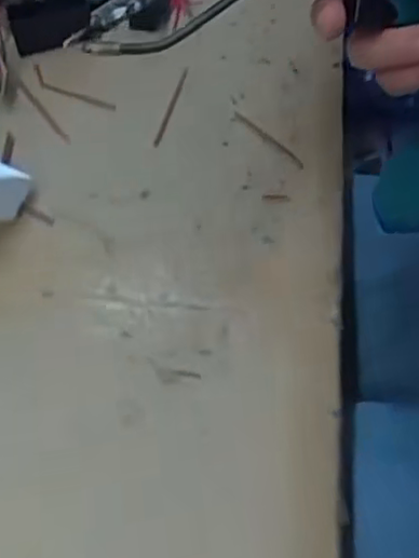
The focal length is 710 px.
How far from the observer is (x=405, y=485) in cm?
52.2

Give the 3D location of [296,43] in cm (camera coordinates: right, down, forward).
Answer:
(5.6, -15.1, 44.1)

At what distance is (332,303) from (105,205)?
135mm

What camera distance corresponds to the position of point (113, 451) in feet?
1.11

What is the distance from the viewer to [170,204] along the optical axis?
391mm

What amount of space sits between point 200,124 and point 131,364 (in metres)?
0.15

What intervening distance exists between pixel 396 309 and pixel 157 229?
0.28 meters

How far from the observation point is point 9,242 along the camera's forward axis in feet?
1.24

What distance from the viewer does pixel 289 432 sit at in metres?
0.34

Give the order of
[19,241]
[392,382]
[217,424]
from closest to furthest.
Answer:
[217,424] < [19,241] < [392,382]

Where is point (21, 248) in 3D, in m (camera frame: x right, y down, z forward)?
(-0.099, -0.016, 0.376)

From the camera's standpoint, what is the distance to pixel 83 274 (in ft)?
1.22

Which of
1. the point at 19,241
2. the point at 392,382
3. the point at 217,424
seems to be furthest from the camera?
the point at 392,382

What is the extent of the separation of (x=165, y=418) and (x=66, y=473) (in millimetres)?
51

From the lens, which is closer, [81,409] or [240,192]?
[81,409]

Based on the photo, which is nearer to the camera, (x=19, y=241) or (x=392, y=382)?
(x=19, y=241)

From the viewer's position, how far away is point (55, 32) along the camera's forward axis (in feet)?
1.39

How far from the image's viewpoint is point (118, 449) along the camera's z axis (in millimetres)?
338

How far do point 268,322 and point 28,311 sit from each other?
12.1 centimetres

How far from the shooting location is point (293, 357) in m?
0.35

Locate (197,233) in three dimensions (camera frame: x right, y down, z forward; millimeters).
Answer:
(-7, -25, 387)

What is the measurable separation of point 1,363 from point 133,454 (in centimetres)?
7.8

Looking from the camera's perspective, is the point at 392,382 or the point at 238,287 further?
the point at 392,382
